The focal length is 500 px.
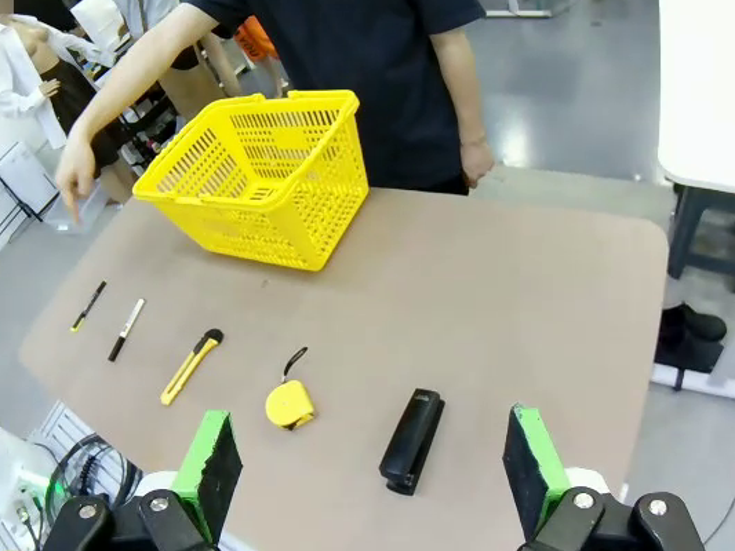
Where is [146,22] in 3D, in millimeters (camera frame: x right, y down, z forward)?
(-925, -1059, 1764)

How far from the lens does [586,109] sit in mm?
2284

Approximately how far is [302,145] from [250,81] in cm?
300.5

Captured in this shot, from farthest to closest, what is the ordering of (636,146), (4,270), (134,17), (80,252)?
(4,270) > (80,252) > (636,146) > (134,17)

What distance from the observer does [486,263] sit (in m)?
0.69

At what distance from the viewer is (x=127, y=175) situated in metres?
2.56

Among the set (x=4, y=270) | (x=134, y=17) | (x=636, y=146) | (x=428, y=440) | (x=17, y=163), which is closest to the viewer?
(x=428, y=440)

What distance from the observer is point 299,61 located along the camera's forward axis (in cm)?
93.2

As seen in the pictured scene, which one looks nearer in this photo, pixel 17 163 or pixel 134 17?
pixel 134 17

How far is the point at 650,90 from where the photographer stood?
2.23 metres

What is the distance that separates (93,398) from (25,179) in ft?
13.40

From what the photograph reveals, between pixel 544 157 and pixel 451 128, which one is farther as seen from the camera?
pixel 544 157

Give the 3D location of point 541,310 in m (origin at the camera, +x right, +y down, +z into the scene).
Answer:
(0.222, 0.045, 0.613)

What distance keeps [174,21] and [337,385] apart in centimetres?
75.1

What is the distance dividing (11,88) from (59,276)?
143.2 centimetres

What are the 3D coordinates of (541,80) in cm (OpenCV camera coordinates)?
(97.8, -109.4, 254.7)

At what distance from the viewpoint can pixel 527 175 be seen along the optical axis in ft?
6.97

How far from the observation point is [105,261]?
3.404 ft

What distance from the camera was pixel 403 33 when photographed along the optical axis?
0.83 meters

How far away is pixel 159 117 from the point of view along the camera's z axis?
120.31 inches

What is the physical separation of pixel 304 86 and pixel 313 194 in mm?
412

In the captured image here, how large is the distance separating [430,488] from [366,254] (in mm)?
379

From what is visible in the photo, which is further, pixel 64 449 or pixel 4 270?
pixel 4 270
